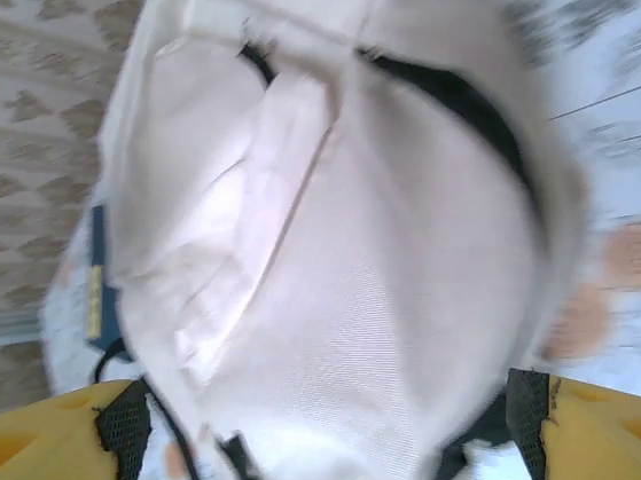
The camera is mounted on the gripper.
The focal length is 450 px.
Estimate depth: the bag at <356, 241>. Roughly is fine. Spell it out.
Twenty-three centimetres

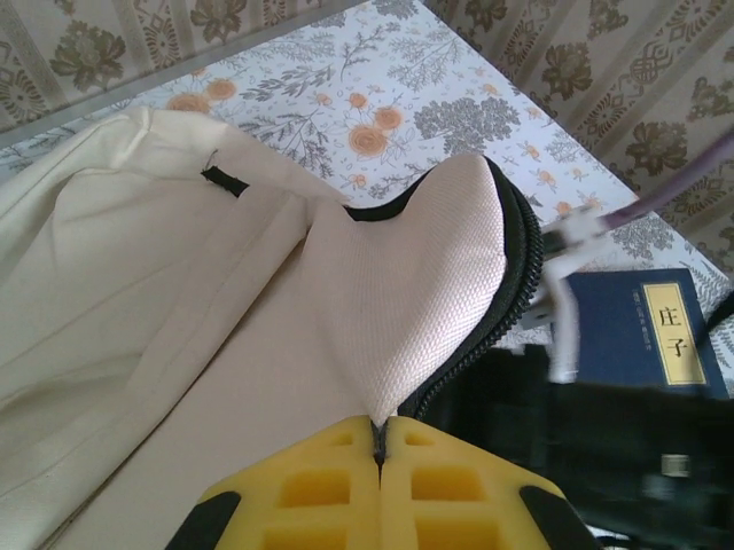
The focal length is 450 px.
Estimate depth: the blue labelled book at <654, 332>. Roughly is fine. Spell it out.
Forty centimetres

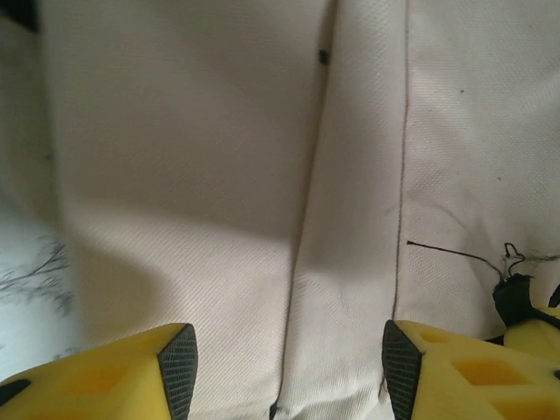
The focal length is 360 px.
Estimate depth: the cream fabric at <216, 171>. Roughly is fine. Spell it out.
Ten centimetres

